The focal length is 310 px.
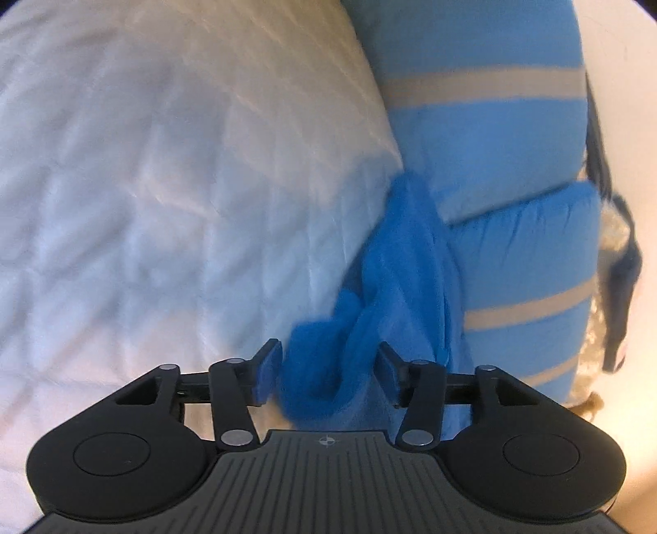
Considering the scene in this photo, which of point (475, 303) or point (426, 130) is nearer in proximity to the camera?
point (426, 130)

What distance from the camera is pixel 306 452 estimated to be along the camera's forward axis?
0.183 ft

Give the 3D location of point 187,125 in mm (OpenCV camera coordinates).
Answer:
(-75, -82, 138)

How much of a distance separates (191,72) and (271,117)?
0.228ft

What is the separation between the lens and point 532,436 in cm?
5.2

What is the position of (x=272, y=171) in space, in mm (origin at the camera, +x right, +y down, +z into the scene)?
(-37, -72, 195)

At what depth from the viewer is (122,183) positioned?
111 mm

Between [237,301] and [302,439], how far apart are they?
122mm

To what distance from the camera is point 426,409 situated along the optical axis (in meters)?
0.072

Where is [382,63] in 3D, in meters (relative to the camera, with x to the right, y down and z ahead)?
(0.073, -0.289, 0.335)

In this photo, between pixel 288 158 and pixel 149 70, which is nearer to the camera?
pixel 149 70

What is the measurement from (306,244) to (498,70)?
0.345 metres

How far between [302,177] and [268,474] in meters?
0.208

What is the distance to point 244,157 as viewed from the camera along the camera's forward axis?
17.4cm

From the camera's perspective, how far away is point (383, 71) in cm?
34.2

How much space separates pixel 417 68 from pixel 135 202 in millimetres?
370

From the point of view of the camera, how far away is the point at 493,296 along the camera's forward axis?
0.486 m

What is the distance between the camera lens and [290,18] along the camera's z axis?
0.201 m

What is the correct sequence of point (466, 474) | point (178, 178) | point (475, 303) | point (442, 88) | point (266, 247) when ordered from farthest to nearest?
point (475, 303) → point (442, 88) → point (266, 247) → point (178, 178) → point (466, 474)

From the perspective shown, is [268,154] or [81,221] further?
[268,154]

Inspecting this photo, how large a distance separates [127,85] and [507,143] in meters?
0.431

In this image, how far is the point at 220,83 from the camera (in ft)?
0.501

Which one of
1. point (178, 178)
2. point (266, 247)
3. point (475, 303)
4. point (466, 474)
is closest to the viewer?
point (466, 474)
